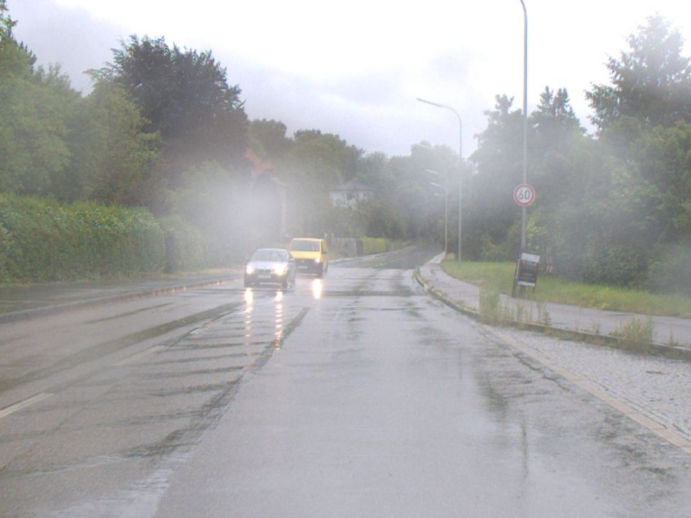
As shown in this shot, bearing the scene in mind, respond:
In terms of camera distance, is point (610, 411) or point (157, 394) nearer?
point (610, 411)

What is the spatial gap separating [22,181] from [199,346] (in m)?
25.9

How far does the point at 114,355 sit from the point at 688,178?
72.8 feet

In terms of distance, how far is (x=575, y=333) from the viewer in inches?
863

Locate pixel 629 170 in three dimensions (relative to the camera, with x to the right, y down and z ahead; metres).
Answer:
(8.59, -2.55, 37.22)

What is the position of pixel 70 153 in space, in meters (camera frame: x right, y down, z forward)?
(-9.23, -3.38, 41.72)

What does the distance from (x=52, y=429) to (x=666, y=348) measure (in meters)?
11.8

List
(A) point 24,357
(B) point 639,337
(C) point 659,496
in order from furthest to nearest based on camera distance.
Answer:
(B) point 639,337 → (A) point 24,357 → (C) point 659,496

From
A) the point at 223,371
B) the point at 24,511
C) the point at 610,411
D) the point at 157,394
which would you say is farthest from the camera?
the point at 223,371

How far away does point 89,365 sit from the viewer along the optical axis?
14854mm

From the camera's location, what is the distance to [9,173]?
40850 millimetres

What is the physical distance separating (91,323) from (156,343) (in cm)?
449

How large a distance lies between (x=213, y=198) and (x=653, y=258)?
36077 millimetres

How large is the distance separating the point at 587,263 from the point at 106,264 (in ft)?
55.8

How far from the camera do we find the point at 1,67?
4779cm

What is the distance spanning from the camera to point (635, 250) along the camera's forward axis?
37.2m

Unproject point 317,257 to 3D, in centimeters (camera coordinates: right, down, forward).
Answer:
(-141, -6, 6314)

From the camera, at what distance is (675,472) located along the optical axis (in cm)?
836

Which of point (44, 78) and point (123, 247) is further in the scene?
point (44, 78)

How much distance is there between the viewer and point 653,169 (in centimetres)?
3623

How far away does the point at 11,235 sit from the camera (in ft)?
120

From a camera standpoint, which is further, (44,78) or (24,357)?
(44,78)

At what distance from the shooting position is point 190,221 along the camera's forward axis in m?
59.2
